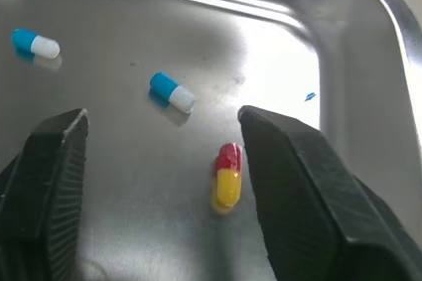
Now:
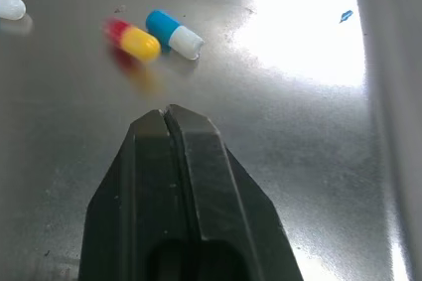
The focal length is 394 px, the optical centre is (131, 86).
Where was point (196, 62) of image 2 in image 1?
[189, 115]
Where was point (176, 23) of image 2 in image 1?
[175, 84]
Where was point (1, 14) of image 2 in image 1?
[39, 53]
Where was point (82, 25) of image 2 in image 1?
[103, 71]
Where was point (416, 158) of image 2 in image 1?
hidden
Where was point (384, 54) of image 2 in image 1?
[333, 130]
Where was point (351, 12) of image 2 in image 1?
[314, 94]
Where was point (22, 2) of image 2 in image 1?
[58, 45]
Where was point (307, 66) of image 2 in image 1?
hidden
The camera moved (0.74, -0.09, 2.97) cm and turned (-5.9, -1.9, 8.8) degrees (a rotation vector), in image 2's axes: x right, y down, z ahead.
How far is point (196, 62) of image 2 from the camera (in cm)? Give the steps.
Same point in image 1: (189, 115)
Lens distortion: small
Without the rotation = (189, 115) rotated by (5.9, 1.9, -8.8) degrees = (203, 64)
Shift in x = 203 - 196 = 7 px, too small to triangulate
Estimated depth ~ 11.3 cm
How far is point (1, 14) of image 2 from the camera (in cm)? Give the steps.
Same point in image 1: (39, 53)
Lens distortion: small
Without the rotation = (39, 53) rotated by (5.9, 1.9, -8.8) degrees = (45, 26)
Shift in x = 45 - 1 = 44 px
Pixels from centre = 45 - 131 = -86 px
Depth = (focal length * move right - pixels from centre * move ahead) / shift = (394 * 0.74 - (-86) * 2.97) / 44 = (291.56 - (-255.42)) / 44 = 546.98 / 44 = 12.4 cm
